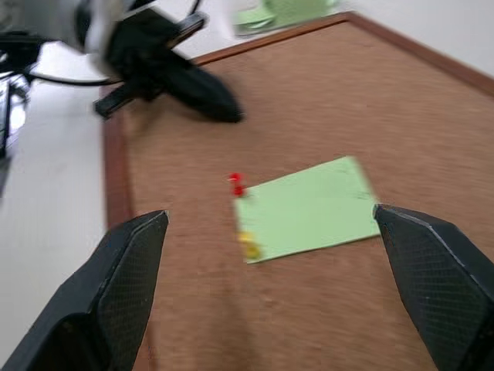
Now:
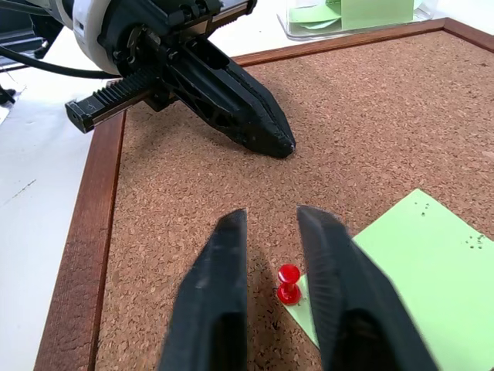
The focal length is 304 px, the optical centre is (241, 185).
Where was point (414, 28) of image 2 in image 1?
[325, 22]
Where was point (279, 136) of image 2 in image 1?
[228, 109]
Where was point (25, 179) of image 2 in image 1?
[59, 162]
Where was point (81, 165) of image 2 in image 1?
[97, 147]
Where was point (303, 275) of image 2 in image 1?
[246, 183]
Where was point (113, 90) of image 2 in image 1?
[121, 90]
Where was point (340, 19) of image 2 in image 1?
[274, 18]
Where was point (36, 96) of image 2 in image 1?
[45, 104]
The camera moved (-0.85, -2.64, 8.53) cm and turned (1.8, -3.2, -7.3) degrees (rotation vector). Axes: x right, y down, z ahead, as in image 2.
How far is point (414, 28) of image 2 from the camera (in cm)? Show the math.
Same point in image 1: (325, 22)
Lens distortion: small
With the camera's turn undone = (325, 22) rotated by (-1.8, 3.2, 7.3) degrees = (362, 44)
Shift in x = 362 − 414 = -52 px
Pixels from centre = 362 − 241 = 121 px
Depth = (focal length × move right − pixels from centre × move ahead) ÷ shift = (304 × (-0.85) − 121 × 8.53) ÷ (-52) = (-258.4 − 1032.13) ÷ (-52) = -1290.53 ÷ (-52) = 24.8 cm
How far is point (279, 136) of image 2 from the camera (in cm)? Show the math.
Same point in image 1: (228, 109)
Lens distortion: small
With the camera's turn undone = (228, 109) rotated by (-1.8, 3.2, 7.3) degrees = (254, 119)
Shift in x = 254 − 279 = -25 px
Pixels from centre = 254 − 241 = 13 px
Depth = (focal length × move right − pixels from centre × move ahead) ÷ shift = (304 × (-0.85) − 13 × 8.53) ÷ (-25) = (-258.4 − 110.89) ÷ (-25) = -369.29 ÷ (-25) = 14.8 cm
